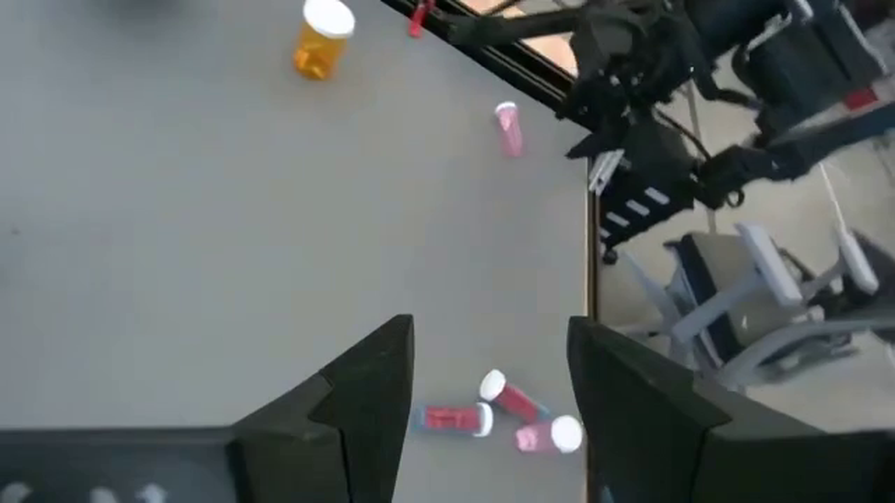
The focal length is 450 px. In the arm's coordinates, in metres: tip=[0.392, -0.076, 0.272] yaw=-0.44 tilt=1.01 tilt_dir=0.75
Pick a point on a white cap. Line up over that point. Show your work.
White cap: at (567, 433)
Spot straight below the gripper: (269, 458)
Gap right in the image ≈ 0.208 m
Gap up in the image ≈ 0.026 m
Image right, in the arm's axes = (cos(yaw), sin(yaw)) = (cos(-0.44), sin(-0.44)) = (0.905, -0.426)
Image up, in the arm's axes = (-sin(yaw), cos(yaw)) = (0.426, 0.905)
Move = gap right * image right + gap up * image up = 0.208 * (0.905, -0.426) + 0.026 * (0.426, 0.905) = (0.199, -0.065) m
Goal = tip + move = (0.392, -0.076) + (0.199, -0.065) = (0.591, -0.141) m
Length of the move = sqrt(0.199^2 + (-0.065)^2) = 0.209 m
Lined up before moving (within 0.02 m)? 0.209 >= 0.02, so no
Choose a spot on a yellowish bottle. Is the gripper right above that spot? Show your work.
Yellowish bottle: at (327, 25)
Spot straight below the gripper: (269, 458)
Gap right in the image ≈ -0.038 m (measured in the arm's xy plane; from this camera angle, the point appears right of the landing spot)
Gap up in the image ≈ 0.342 m
Image right, in the arm's axes = (cos(yaw), sin(yaw)) = (cos(-0.44), sin(-0.44)) = (0.905, -0.426)
Image up, in the arm's axes = (-sin(yaw), cos(yaw)) = (0.426, 0.905)
Move = gap right * image right + gap up * image up = -0.038 * (0.905, -0.426) + 0.342 * (0.426, 0.905) = (0.111, 0.326) m
Goal = tip + move = (0.392, -0.076) + (0.111, 0.326) = (0.503, 0.250) m
Length of the move = sqrt(0.111^2 + 0.326^2) = 0.344 m
Lined up (within 0.02 m)? 0.344 >= 0.02, so no
